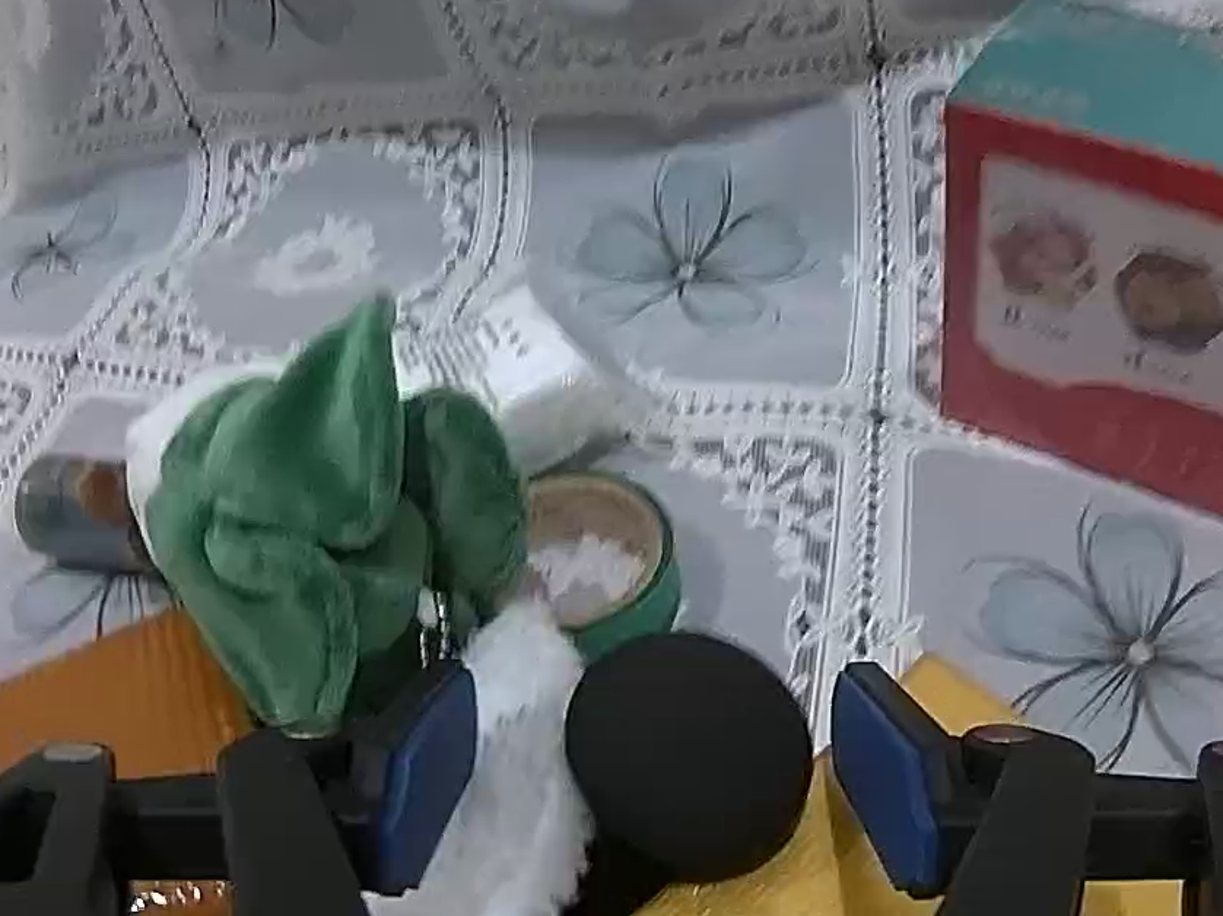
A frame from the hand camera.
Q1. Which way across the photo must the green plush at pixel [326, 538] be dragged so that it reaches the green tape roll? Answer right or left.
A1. right

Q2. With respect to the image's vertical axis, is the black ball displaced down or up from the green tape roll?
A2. down

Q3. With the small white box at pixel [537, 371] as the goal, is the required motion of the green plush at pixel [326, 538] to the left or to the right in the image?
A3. right

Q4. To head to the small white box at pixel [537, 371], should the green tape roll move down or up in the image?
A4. up

